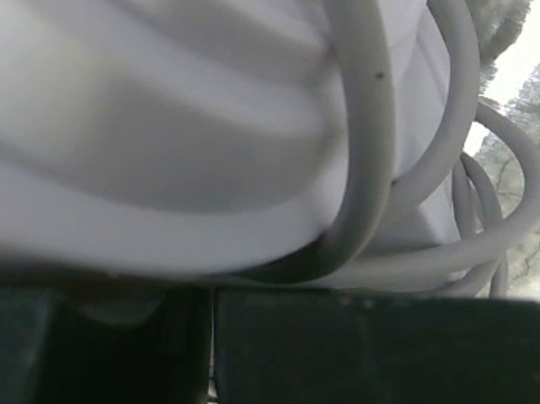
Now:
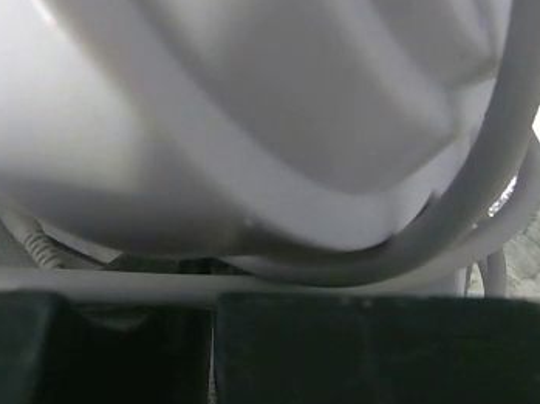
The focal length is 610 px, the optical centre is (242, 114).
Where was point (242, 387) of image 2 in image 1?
on the gripper
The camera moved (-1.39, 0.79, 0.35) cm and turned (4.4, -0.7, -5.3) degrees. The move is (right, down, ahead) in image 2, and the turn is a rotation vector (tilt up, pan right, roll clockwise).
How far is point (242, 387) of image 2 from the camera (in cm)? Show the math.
Same point in image 1: it moves with the camera, so can't triangulate
Estimated depth ≈ 3.1 cm
